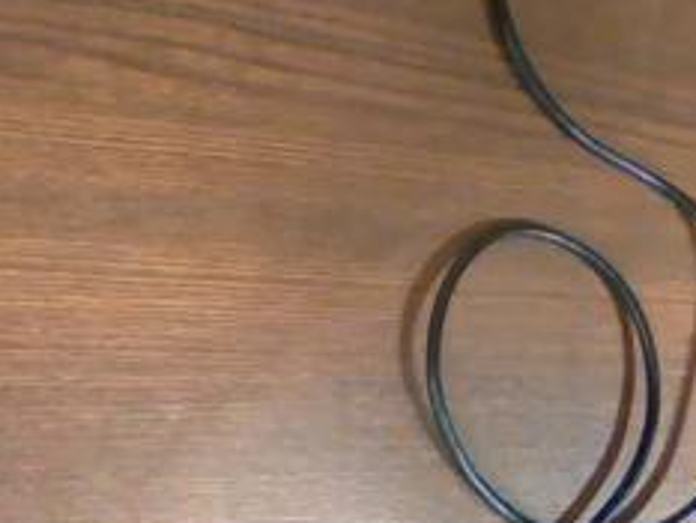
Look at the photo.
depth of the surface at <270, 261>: 35.6 cm
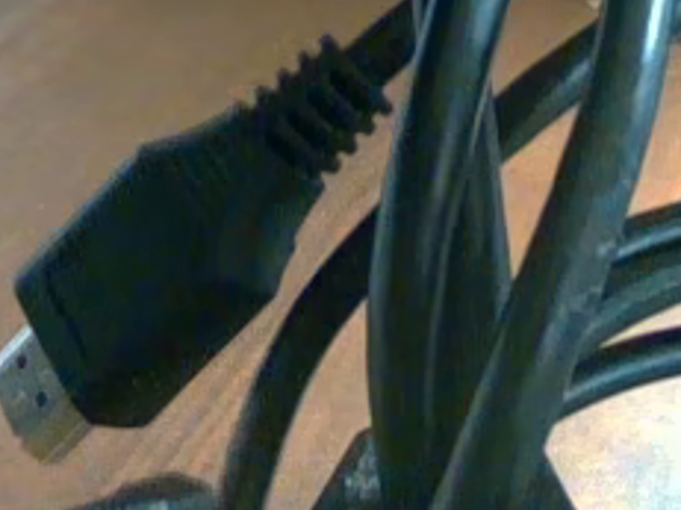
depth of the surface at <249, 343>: 54.3 cm
